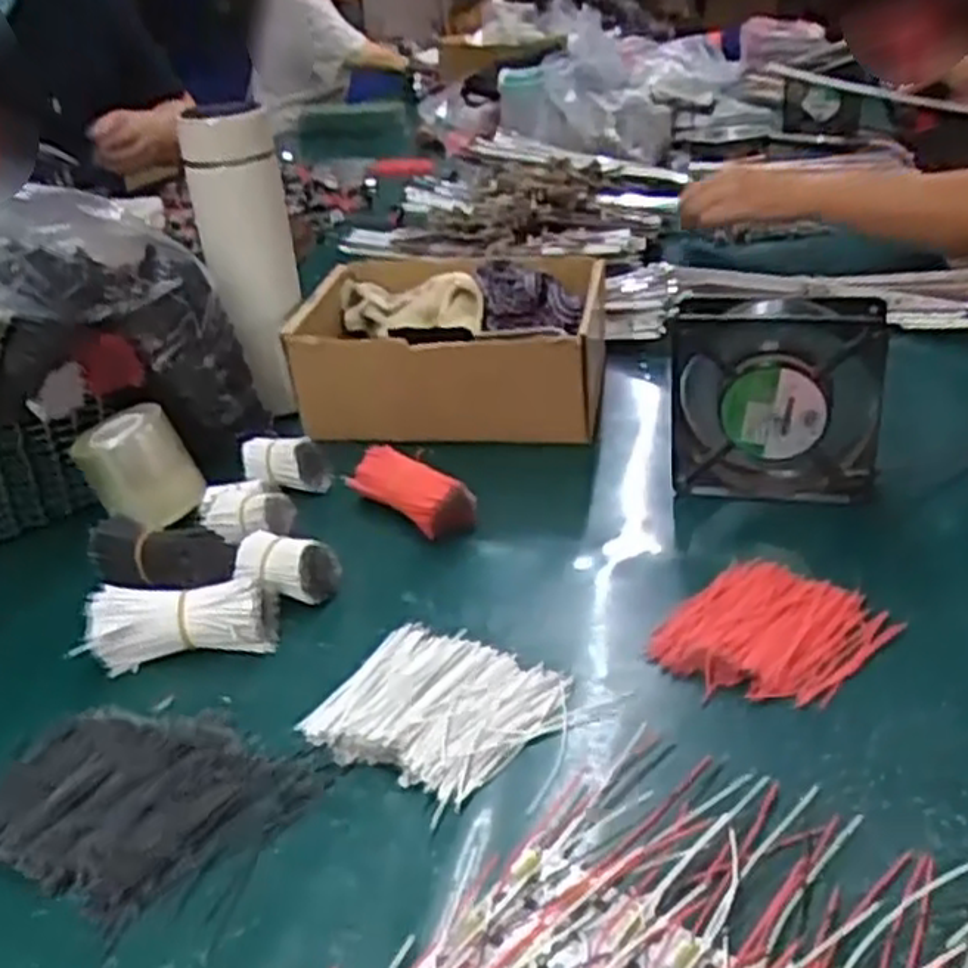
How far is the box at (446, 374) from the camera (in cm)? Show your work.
Edges: (283, 347), (605, 347)
Actual span ≈ 24.6 cm
Span in pixels = 605 - 283 = 322 px
Focal length ≈ 1000 px
Distance = focal length × actual span / span in pixels = 1000 × 24.6 / 322 = 76.4 cm
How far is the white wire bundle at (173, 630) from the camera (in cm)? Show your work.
Edges: (69, 652), (278, 641)
Actual span ≈ 10.8 cm
Span in pixels = √((278 - 69)² + (652 - 641)²) = 209 px
Distance = focal length × actual span / span in pixels = 1000 × 10.8 / 209 = 51.7 cm
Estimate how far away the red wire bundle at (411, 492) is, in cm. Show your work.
Edges: (362, 457), (472, 528)
Actual span ≈ 8.2 cm
Span in pixels = √((472 - 362)² + (528 - 457)²) = 131 px
Distance = focal length × actual span / span in pixels = 1000 × 8.2 / 131 = 62.6 cm
